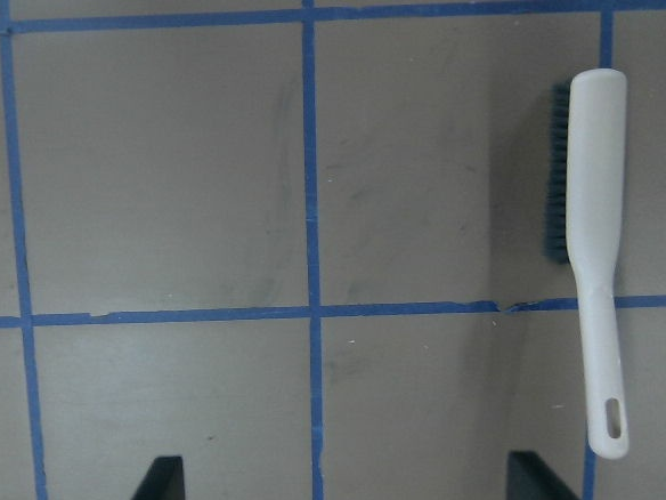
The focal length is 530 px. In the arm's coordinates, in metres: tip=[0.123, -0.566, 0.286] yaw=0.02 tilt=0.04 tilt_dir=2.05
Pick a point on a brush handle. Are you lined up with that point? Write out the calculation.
Brush handle: pixel (595, 131)
Spot straight below the gripper: (324, 322)
Error right in the picture ≈ 0.194 m
Error up in the picture ≈ 0.144 m
Picture right, in the arm's axes = (cos(yaw), sin(yaw)) = (cos(0.02), sin(0.02)) = (1.000, 0.020)
Picture up, in the arm's axes = (-sin(yaw), cos(yaw)) = (-0.020, 1.000)
Move = error right × picture right + error up × picture up = 0.194 × (1.000, 0.020) + 0.144 × (-0.020, 1.000) = (0.191, 0.148) m
Goal = tip + move = (0.123, -0.566) + (0.191, 0.148) = (0.314, -0.418) m
Distance to move = √(0.191² + 0.148²) = 0.242 m
Lined up (within 0.02 m)? 0.242 ≥ 0.02, so no
